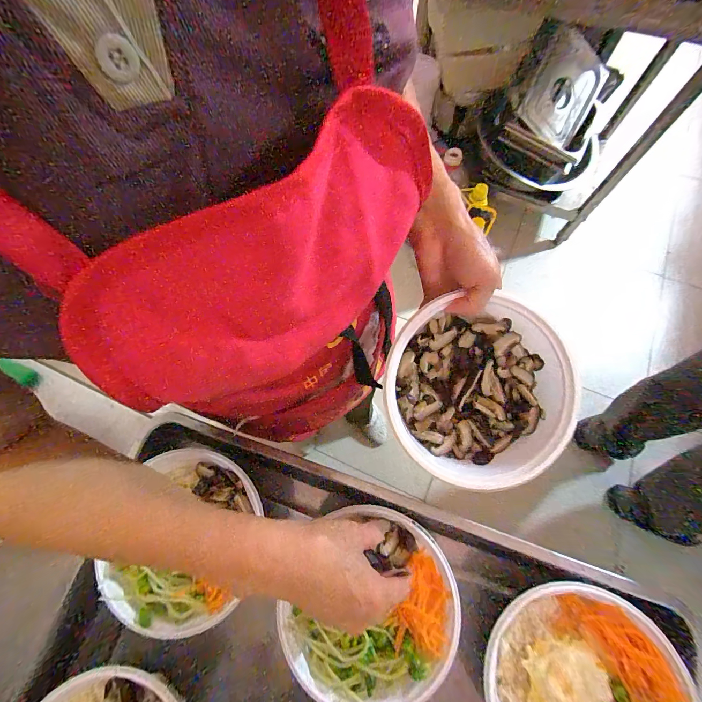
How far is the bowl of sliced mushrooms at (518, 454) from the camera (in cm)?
32.4
